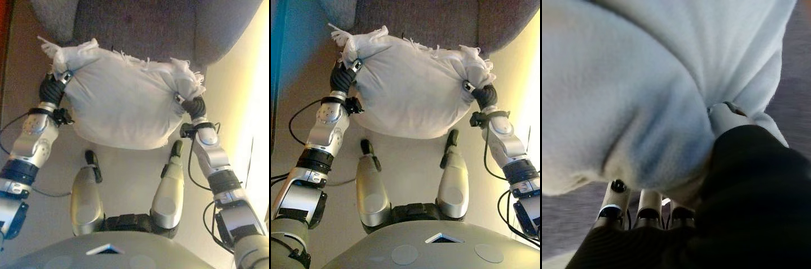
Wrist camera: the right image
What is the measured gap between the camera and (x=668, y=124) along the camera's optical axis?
0.222 feet

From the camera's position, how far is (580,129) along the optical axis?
2.37 inches

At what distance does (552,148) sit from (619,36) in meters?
0.046

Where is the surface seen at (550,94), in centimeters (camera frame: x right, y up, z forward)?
(-4.2, 1.3, 5.5)

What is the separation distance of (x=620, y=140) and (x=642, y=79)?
0.025 m

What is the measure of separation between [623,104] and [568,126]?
0.067ft

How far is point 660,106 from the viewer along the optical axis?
68mm

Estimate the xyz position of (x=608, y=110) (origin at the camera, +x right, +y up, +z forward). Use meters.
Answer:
(-0.025, 0.009, 0.062)

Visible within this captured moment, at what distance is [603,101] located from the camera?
6.1 centimetres

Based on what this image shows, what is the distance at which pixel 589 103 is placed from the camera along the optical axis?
0.060m

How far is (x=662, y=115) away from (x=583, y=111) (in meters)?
0.029

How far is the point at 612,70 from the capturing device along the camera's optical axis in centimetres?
6.1

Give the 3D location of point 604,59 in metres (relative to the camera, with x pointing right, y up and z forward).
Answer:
(-0.025, 0.026, 0.059)

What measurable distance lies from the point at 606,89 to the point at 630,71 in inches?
0.44

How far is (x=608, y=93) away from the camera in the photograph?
61 mm

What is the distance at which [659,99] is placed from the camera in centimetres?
6.8

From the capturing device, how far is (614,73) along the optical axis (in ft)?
0.201

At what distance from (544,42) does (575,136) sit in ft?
0.101
